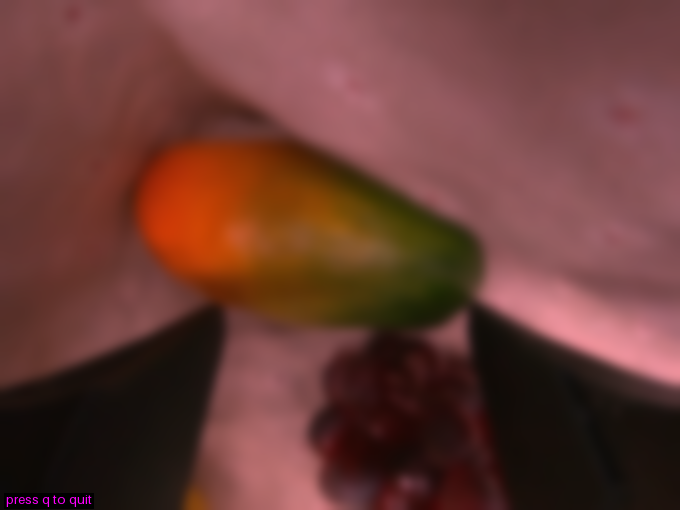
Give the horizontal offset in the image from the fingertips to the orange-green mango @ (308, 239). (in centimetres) left 1.0 cm
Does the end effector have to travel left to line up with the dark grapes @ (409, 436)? nope
